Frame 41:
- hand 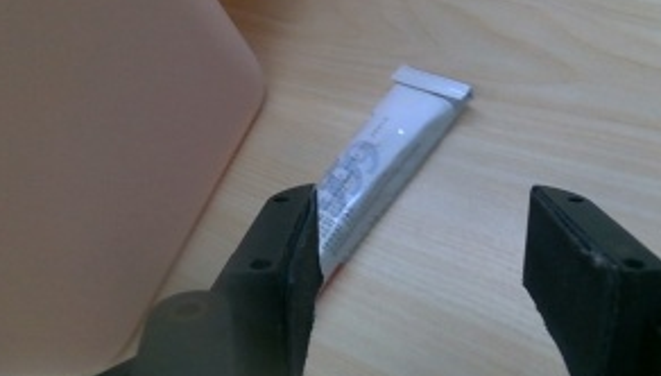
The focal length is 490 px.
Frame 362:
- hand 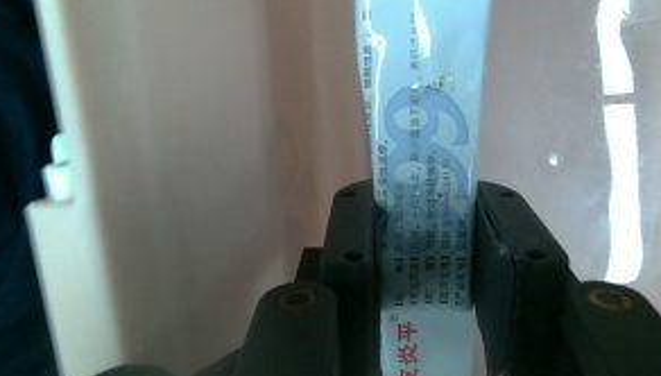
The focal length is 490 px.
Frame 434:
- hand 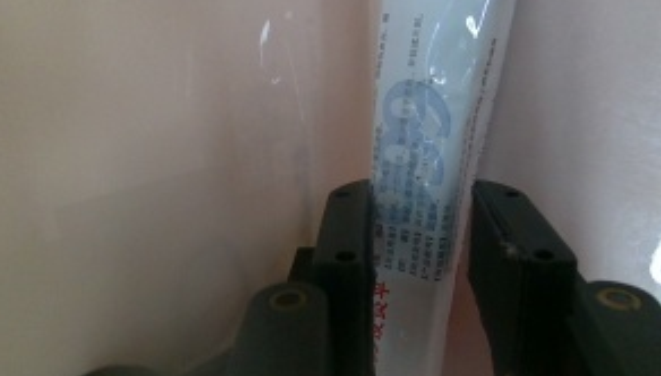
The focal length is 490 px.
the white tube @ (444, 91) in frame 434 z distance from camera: 8.6 cm
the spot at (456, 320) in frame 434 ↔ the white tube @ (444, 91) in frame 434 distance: 5.4 cm
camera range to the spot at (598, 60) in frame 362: 15.1 cm
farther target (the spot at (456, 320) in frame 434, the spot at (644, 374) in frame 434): the spot at (456, 320) in frame 434
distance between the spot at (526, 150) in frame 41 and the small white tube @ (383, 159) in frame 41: 5.3 cm
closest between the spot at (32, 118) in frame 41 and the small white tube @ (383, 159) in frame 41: the spot at (32, 118) in frame 41
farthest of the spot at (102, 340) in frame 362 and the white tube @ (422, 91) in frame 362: the white tube @ (422, 91) in frame 362
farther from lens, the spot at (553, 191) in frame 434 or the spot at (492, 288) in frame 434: the spot at (553, 191) in frame 434
